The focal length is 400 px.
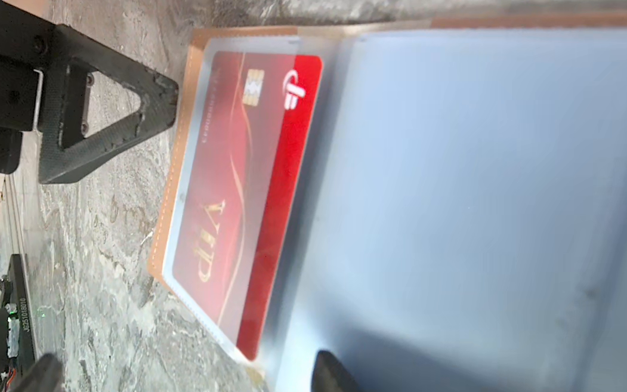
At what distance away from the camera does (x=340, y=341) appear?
0.12m

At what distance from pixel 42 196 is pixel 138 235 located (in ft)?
0.81

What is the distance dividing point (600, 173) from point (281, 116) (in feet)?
0.23

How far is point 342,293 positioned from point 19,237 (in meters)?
0.50

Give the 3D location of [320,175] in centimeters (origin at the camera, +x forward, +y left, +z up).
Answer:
(11.9, -0.1, 0.6)

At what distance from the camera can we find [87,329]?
0.829 ft

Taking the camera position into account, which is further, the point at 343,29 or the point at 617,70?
the point at 343,29

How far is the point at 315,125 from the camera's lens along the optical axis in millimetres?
120

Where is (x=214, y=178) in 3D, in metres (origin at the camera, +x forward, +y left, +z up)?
(0.144, 0.036, 0.006)

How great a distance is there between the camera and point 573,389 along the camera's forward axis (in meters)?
0.09

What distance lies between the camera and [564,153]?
0.09m

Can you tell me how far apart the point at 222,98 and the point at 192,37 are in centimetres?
5.4

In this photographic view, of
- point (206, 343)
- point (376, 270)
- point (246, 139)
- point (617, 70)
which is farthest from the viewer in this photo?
point (206, 343)

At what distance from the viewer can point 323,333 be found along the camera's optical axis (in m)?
0.12

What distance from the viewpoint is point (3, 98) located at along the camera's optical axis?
0.13 metres

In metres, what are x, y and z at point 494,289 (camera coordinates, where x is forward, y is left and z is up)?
(0.095, -0.033, -0.016)

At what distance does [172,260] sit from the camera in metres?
0.16

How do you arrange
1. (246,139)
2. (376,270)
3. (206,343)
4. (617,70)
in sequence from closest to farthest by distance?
1. (617,70)
2. (376,270)
3. (246,139)
4. (206,343)

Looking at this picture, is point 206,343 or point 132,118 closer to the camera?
point 132,118

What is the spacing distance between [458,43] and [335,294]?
64mm

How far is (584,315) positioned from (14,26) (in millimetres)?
180

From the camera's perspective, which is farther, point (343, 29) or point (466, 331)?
point (343, 29)

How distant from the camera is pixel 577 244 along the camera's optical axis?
89mm
